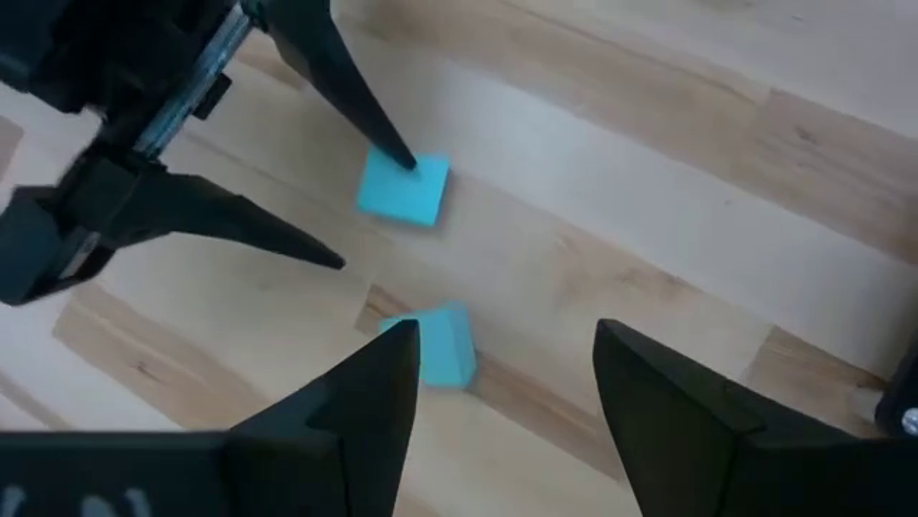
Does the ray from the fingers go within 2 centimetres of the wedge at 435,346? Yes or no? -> no
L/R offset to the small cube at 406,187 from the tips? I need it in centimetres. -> left: 3.6 centimetres
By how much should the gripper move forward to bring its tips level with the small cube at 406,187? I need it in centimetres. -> about 10.9 centimetres
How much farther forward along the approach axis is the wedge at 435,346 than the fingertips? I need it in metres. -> about 0.064 metres
